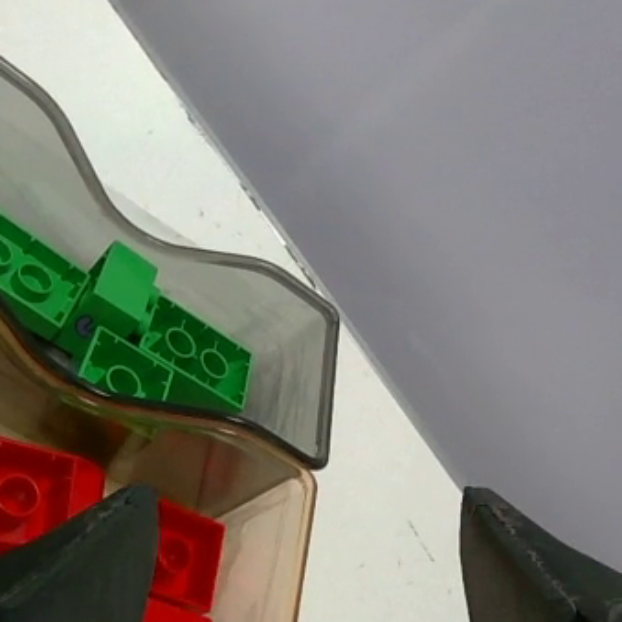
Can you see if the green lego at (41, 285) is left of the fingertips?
yes
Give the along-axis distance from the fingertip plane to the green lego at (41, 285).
121 millimeters along the approach axis.
